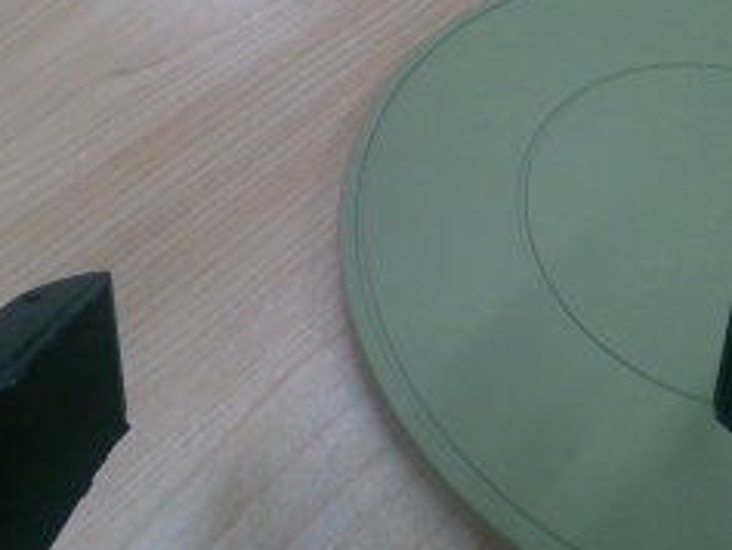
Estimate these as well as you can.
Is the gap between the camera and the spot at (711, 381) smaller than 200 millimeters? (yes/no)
yes
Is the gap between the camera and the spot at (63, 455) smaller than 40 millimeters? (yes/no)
no
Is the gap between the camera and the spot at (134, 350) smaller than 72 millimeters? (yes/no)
no
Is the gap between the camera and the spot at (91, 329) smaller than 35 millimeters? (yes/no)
no
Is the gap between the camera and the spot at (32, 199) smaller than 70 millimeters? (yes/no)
no
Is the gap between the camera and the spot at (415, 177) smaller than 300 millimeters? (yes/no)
yes
